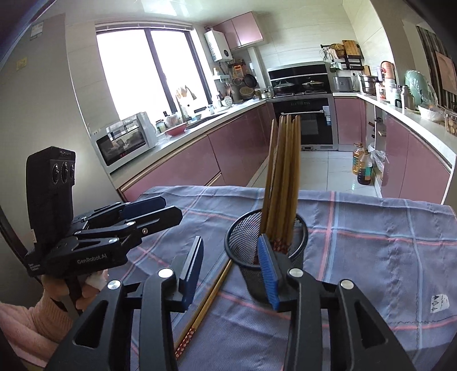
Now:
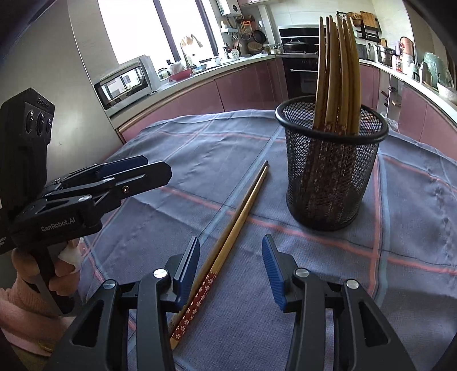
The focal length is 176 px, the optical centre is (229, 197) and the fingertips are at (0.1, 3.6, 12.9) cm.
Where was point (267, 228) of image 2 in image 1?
[230, 300]
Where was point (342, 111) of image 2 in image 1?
[280, 222]
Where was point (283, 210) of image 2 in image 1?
[242, 287]
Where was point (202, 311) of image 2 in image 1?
[186, 350]
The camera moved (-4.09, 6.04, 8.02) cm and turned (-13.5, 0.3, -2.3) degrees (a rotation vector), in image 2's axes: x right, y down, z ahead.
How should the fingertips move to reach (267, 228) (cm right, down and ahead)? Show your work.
Same point in image 1: (230, 300)
Lens distortion: noticeable, but triangulation still works here
With the camera's turn undone = (230, 300) rotated by (13.5, -0.3, 2.3) degrees = (226, 250)
Disparity in x = 226 - 267 = -41 px
Pixels from centre = 226 - 229 = -3 px
Depth = (focal length * move right - pixels from centre * move ahead) / disparity = (176 * (-4.09) - (-3) * 8.02) / (-41) = (-719.84 - (-24.06)) / (-41) = -695.78 / (-41) = 17.0 cm
Right of the camera: about 3.8 cm
Down from the camera: about 3.1 cm
Offset = (right, down, depth) - fingertips = (3.8, 3.1, 17.0) - (0.1, 3.6, 12.9) = (3.7, -0.5, 4.1) cm
Would closing now pinch that exact spot? no
